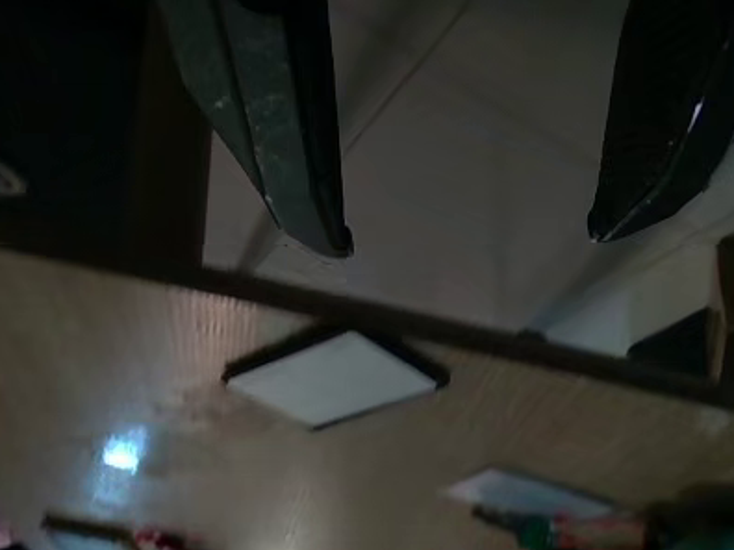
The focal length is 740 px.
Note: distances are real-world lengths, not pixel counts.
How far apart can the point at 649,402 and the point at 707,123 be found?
9.95 inches

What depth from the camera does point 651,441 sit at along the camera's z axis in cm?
33.4

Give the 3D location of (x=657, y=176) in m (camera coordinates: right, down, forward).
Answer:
(0.034, -0.011, 0.086)

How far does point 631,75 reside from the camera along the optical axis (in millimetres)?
90

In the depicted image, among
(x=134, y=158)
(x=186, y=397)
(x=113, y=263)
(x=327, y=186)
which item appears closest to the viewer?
(x=327, y=186)

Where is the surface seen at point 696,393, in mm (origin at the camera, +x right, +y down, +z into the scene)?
(138, 49, 300)

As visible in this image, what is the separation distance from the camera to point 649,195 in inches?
3.51

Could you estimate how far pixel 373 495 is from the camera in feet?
1.492

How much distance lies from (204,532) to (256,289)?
0.378 m

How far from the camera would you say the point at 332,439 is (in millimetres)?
390

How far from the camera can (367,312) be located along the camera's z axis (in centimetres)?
29.5

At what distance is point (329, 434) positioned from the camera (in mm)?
383

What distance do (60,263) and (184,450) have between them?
7.30 inches

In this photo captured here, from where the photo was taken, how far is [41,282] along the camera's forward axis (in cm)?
30.4

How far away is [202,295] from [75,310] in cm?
6.4

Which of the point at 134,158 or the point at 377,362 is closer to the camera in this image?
the point at 377,362

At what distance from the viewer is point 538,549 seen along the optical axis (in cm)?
43.8

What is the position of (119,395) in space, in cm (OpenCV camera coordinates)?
(-12.5, 6.2, 38.4)

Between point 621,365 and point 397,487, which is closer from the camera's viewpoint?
point 621,365

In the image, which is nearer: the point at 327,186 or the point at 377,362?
the point at 327,186

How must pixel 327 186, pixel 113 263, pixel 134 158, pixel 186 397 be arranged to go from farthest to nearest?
pixel 134 158
pixel 186 397
pixel 113 263
pixel 327 186

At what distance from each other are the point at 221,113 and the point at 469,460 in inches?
13.14

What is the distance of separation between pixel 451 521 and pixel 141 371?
23.3 cm
